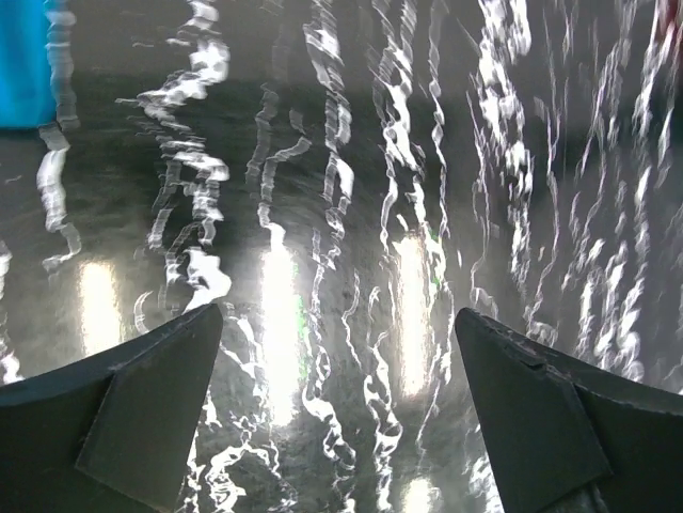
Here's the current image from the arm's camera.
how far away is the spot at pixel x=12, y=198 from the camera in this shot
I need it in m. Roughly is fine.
0.25
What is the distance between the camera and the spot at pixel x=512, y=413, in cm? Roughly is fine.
10
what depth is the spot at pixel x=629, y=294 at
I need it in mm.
476
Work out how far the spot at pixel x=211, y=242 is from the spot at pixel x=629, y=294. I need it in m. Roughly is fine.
0.46
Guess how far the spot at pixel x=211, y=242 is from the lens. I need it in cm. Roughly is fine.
30
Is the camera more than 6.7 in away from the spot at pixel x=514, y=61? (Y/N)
Y
